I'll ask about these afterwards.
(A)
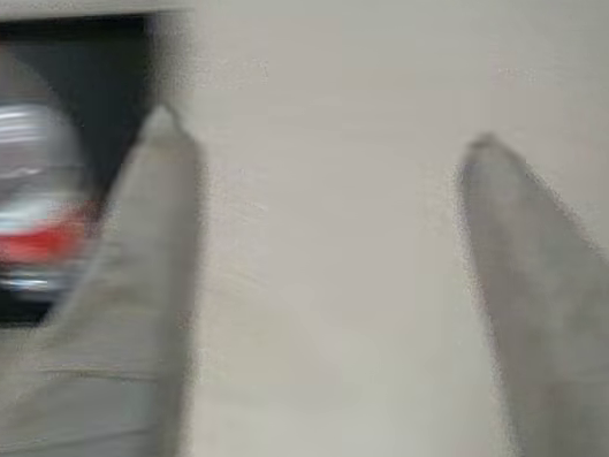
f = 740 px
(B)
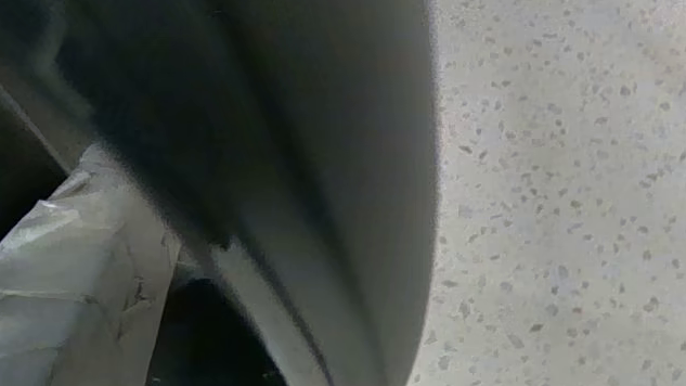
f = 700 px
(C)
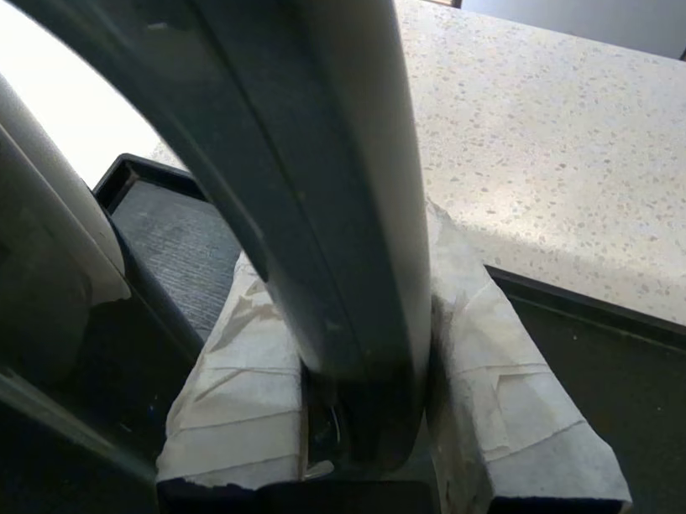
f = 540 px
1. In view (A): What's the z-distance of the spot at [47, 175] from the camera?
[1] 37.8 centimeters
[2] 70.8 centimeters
1
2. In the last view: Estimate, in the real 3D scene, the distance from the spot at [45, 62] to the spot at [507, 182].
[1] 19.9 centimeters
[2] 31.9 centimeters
2
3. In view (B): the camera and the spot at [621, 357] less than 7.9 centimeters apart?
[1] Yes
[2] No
2
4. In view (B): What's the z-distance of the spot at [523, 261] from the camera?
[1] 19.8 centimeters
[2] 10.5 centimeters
1
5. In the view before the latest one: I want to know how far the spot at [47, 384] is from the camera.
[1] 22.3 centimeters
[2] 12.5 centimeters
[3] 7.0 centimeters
3
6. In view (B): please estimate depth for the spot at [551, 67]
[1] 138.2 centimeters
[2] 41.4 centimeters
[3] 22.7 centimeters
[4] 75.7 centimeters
3
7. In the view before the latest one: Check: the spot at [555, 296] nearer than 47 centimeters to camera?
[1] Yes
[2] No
1
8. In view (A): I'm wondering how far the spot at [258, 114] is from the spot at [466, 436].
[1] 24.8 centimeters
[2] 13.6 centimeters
1
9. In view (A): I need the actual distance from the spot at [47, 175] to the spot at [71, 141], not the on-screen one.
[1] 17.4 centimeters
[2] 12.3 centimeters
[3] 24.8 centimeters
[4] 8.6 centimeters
2
